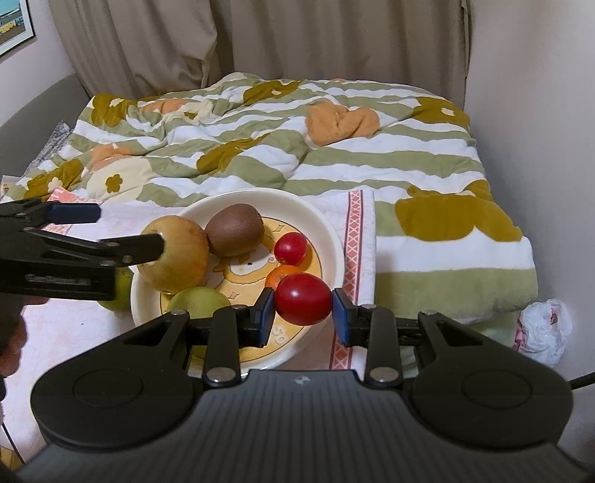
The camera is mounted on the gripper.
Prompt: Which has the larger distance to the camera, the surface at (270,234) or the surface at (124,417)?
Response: surface at (270,234)

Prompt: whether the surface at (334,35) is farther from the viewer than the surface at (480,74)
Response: Yep

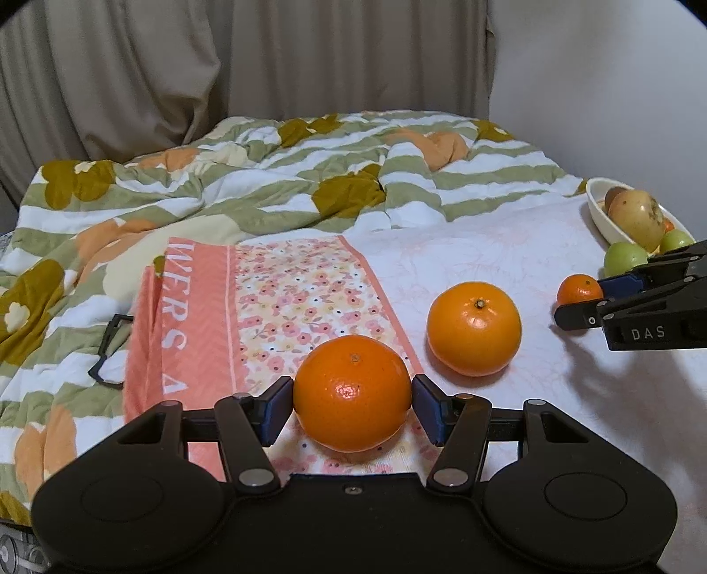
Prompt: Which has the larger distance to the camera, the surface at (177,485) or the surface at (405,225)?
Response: surface at (405,225)

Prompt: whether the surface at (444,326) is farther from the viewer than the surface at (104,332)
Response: Nope

